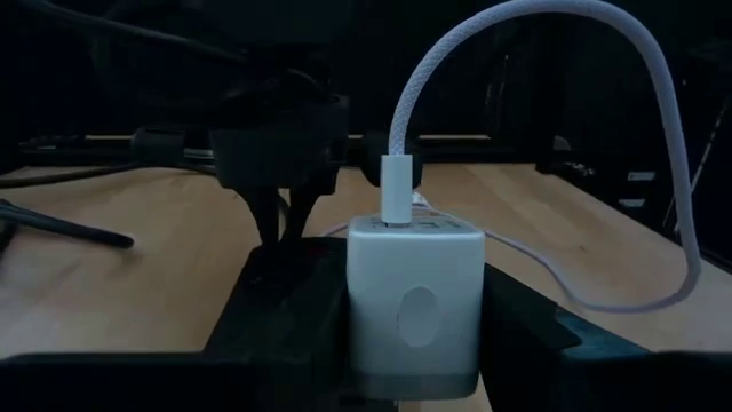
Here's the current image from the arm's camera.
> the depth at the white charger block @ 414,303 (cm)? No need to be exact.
8 cm from the camera.
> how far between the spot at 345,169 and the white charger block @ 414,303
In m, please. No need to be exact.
0.44 m or so.
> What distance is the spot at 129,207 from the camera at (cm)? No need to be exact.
Estimated at 38 cm.
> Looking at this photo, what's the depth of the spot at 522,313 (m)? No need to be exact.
Estimated at 0.07 m.
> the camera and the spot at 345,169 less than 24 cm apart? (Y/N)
N
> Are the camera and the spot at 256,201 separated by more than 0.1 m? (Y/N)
Y
